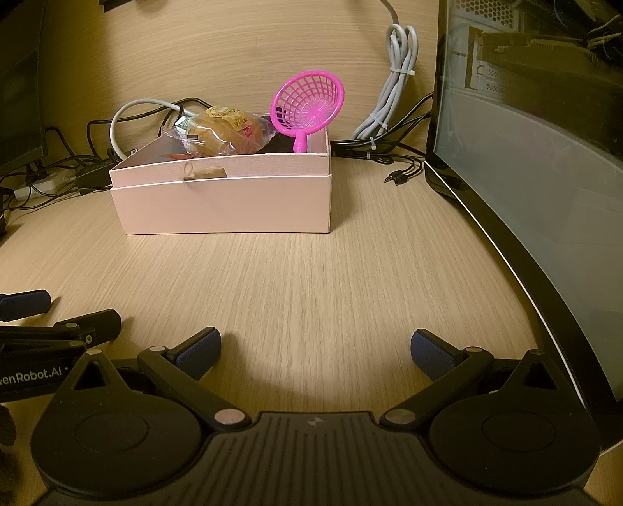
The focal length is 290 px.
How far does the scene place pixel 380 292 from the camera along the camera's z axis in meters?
0.185

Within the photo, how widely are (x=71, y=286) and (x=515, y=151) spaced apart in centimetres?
36.6

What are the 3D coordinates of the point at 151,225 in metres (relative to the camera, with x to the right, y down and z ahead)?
(-0.150, -0.039, 0.235)

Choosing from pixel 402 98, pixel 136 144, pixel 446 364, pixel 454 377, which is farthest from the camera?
pixel 136 144

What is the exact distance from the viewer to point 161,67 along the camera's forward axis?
0.313m

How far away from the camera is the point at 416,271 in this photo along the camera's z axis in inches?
7.94

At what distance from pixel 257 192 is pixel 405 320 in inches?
5.46

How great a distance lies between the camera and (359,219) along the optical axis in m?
0.256

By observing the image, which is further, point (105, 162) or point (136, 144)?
point (136, 144)

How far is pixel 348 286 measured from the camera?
190 mm

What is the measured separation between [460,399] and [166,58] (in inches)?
19.35

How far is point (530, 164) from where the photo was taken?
0.146 m

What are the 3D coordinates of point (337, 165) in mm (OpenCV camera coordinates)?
(29, -134, 364)

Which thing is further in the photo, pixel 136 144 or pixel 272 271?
pixel 136 144

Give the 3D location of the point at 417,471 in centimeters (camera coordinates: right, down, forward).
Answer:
(1.8, 3.7, 4.1)

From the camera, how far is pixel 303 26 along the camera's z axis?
0.949 ft

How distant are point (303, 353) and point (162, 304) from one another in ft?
0.331

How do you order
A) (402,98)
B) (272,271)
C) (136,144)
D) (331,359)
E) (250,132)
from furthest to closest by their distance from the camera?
(136,144), (402,98), (250,132), (272,271), (331,359)

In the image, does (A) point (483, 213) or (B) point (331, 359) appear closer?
(B) point (331, 359)

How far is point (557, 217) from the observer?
0.408 feet

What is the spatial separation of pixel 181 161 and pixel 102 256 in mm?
116

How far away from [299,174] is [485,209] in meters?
0.148

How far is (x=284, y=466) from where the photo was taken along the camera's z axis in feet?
0.143
